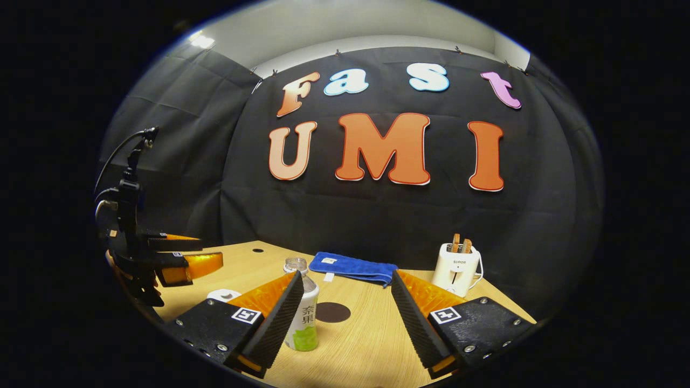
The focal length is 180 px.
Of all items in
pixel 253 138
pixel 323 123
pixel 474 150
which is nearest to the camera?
pixel 474 150

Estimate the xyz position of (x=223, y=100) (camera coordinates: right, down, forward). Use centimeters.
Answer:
(-80.1, -73.0, 72.1)

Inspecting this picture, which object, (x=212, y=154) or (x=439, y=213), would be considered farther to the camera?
(x=212, y=154)

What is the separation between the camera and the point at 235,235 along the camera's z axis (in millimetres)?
748

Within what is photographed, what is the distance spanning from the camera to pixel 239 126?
2.793 ft

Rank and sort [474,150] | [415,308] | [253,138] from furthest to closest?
[253,138] > [474,150] > [415,308]

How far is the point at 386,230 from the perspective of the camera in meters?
0.530

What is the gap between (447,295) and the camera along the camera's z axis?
0.273 feet

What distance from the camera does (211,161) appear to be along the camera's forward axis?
722mm

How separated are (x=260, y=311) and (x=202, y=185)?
0.975 m

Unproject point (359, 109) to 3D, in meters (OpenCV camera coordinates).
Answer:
(0.053, -0.377, 0.556)

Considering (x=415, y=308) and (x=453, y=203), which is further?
(x=453, y=203)

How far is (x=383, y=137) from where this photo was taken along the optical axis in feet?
1.700

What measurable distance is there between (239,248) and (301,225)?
1.010ft

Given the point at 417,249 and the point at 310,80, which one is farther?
the point at 310,80

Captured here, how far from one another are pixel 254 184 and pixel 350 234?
0.538 metres

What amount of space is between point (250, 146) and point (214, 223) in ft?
1.724

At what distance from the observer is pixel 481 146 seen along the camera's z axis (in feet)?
1.269

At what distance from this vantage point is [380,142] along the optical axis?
521 mm

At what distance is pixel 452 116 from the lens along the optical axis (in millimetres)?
424

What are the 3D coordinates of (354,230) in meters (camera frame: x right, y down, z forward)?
(0.030, 0.124, 0.570)

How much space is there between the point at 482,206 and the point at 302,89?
3.168ft

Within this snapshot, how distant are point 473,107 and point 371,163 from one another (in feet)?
1.488
